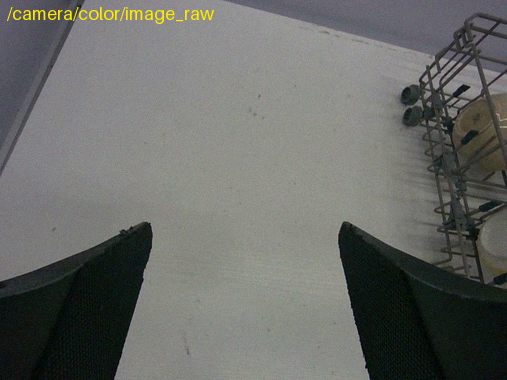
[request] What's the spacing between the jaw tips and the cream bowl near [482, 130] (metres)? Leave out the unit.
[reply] 0.427
